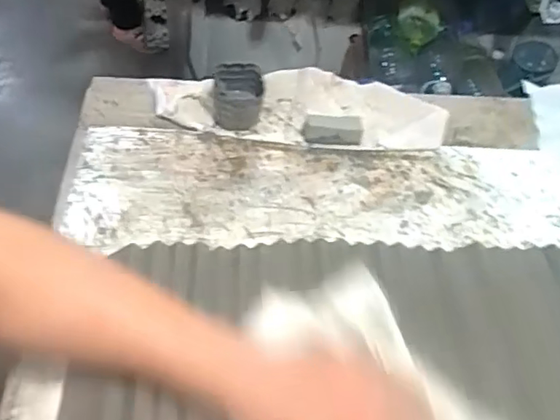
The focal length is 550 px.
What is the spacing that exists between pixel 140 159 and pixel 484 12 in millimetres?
1367

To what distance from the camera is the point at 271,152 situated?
701 mm

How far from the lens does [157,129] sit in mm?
705

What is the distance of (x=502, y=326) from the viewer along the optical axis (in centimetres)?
50.2

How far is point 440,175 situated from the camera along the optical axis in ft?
2.319

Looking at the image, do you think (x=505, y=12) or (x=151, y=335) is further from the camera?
(x=505, y=12)

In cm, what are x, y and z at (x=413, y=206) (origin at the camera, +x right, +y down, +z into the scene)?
(15.6, -0.5, 66.9)

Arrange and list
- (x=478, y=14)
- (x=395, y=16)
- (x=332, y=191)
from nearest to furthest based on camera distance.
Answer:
(x=332, y=191), (x=395, y=16), (x=478, y=14)

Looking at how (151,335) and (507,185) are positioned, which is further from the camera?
(507,185)

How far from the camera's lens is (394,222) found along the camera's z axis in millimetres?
648

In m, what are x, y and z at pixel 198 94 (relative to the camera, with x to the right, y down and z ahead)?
(-0.114, -0.161, 0.758)

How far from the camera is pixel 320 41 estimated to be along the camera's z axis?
1760 mm

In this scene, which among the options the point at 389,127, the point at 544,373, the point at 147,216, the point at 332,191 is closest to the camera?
the point at 544,373

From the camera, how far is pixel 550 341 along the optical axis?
0.496 metres

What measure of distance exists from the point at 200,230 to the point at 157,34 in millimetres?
971

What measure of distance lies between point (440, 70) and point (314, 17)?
410 mm

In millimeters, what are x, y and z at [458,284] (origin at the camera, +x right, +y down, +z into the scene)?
(161, 67, 522)

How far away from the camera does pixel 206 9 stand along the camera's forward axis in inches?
65.58

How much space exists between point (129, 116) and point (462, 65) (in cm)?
112.8

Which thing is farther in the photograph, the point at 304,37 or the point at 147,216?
the point at 304,37

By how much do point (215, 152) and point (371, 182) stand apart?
7.67 inches

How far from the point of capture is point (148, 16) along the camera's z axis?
53.82 inches

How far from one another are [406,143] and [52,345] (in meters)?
0.522
